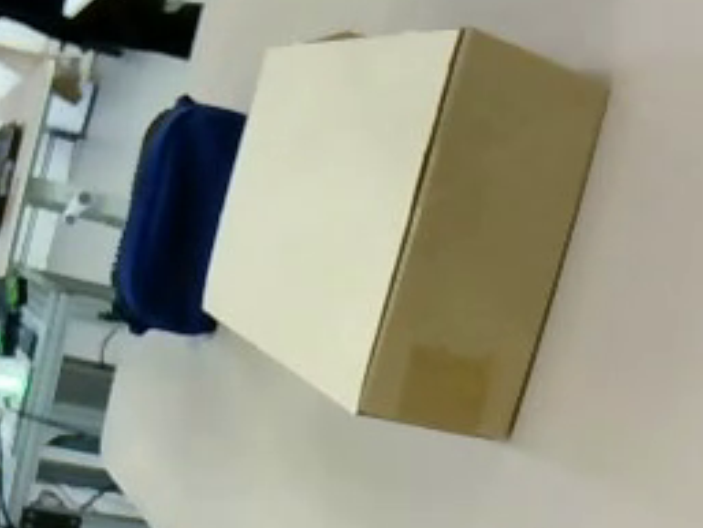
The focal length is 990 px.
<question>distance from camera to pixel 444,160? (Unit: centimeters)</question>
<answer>approx. 45.1 centimeters</answer>
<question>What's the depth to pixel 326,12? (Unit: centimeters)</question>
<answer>approx. 80.7 centimeters</answer>
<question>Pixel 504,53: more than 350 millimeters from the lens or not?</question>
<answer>yes</answer>
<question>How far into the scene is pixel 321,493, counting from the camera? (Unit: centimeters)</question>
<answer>approx. 64.3 centimeters</answer>
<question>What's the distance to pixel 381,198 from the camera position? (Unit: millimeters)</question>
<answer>approx. 470 millimeters</answer>
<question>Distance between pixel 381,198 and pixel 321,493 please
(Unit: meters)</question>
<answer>approx. 0.253 meters</answer>
